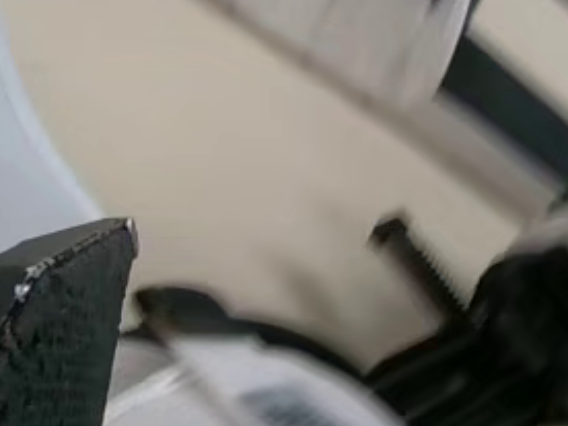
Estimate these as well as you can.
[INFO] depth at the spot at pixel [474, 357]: 22 cm.
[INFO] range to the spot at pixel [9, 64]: 16 cm.
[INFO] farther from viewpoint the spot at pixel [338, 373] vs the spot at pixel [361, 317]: The spot at pixel [361, 317].
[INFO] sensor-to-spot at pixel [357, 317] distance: 28 cm.
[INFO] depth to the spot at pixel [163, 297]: 19 cm.
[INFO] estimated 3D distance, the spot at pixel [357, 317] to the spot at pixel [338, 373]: 8 cm.
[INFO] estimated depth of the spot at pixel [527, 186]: 37 cm.
